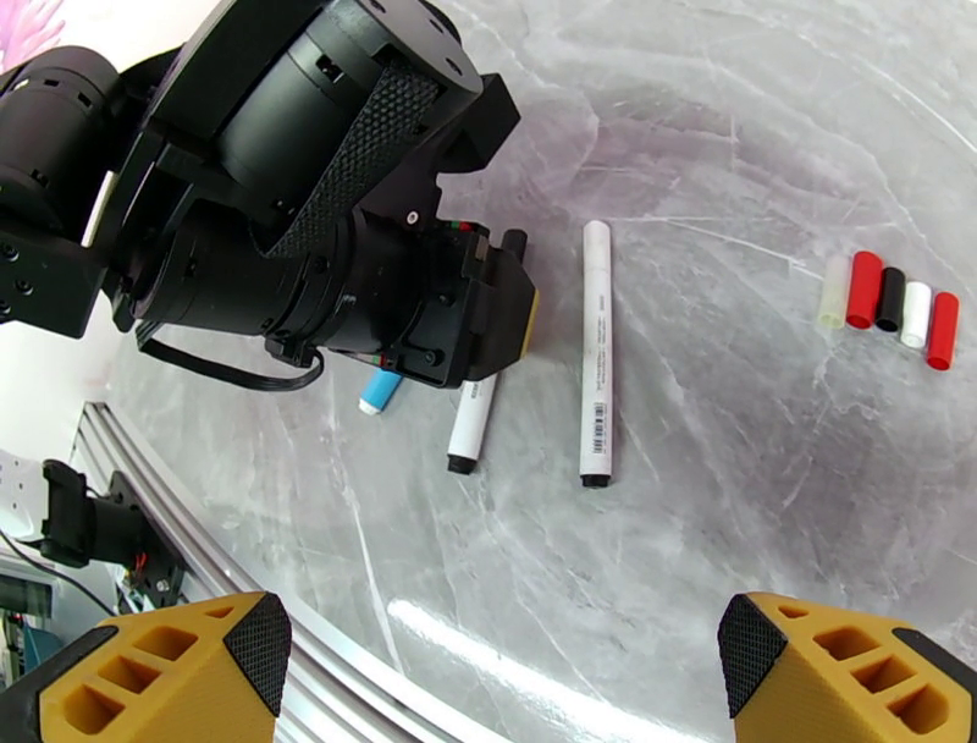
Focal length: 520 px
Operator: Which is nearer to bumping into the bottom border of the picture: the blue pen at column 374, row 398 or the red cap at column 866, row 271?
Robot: The blue pen.
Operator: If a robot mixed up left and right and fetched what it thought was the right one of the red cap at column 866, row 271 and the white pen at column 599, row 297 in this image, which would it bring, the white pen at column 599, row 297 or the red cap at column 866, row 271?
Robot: The white pen.
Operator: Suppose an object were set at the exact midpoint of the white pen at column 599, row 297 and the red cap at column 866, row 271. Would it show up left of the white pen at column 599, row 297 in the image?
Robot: No.
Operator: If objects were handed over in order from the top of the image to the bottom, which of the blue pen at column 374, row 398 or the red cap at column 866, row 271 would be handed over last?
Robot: The blue pen.
